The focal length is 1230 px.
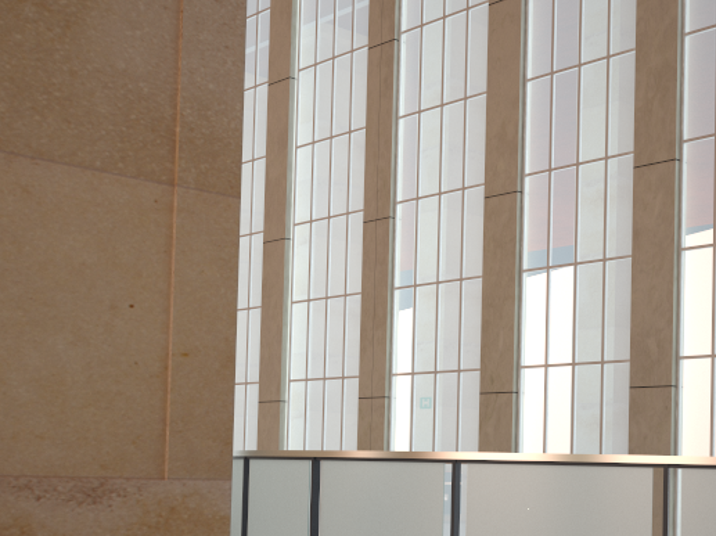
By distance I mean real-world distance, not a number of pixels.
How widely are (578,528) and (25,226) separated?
6927 millimetres

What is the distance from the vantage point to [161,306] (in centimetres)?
864

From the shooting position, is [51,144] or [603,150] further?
[603,150]

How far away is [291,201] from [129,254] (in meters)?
18.4

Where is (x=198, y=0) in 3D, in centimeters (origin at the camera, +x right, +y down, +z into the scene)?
(-114, -190, 911)

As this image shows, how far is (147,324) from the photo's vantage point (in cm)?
855

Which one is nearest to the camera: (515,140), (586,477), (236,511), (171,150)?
(171,150)

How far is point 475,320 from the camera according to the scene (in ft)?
72.6

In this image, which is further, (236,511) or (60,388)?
(236,511)

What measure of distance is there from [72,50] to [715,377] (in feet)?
41.0

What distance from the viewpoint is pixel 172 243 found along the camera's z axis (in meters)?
8.76

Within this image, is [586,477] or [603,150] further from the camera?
[603,150]

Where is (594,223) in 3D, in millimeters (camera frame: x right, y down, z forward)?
(3904, -719, 20351)

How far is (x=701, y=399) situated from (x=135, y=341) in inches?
472

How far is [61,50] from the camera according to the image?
838 cm

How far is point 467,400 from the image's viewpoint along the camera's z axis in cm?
2203

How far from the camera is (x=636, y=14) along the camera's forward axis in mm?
20126

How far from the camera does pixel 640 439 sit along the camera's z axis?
1886 centimetres

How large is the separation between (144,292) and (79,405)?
0.93 meters

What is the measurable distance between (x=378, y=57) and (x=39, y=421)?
17.9 metres

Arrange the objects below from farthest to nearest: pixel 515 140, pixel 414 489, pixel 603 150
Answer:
pixel 515 140
pixel 603 150
pixel 414 489

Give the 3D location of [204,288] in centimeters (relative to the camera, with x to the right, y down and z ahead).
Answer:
(-110, 15, 885)

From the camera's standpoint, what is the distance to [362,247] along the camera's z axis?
24.8m
